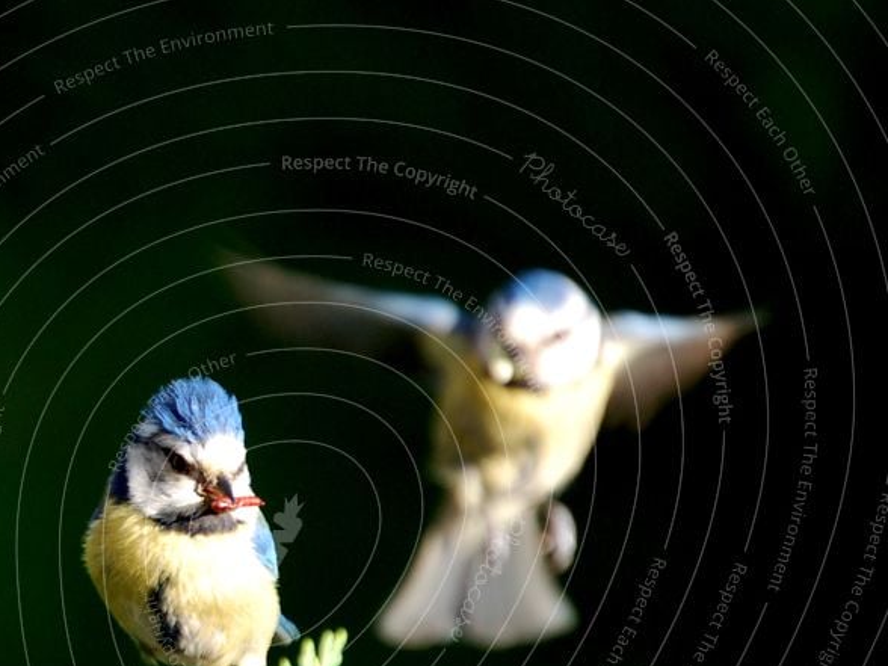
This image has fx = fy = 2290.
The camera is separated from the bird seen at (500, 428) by 749 mm.
